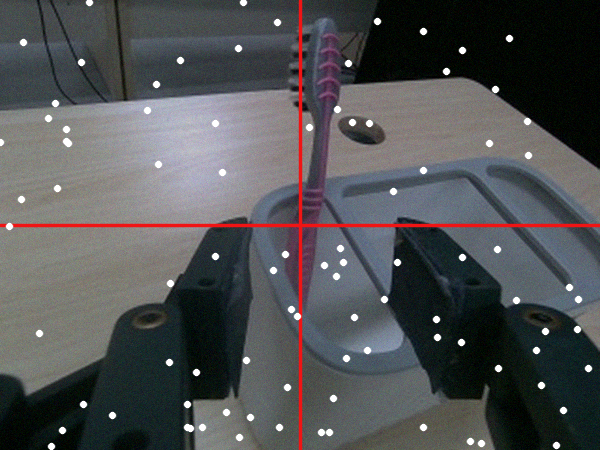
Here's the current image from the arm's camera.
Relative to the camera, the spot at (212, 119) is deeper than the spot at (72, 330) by 15.9 centimeters.
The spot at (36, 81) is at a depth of 131.2 centimeters.
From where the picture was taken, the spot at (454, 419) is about 22.6 centimeters away.
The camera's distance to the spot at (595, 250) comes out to 17.7 centimeters.
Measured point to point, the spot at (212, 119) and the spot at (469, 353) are 33.7 centimeters apart.
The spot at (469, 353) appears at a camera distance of 7.5 centimeters.
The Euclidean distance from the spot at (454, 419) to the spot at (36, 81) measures 156.6 centimeters.
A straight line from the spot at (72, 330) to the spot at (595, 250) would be 25.3 centimeters long.
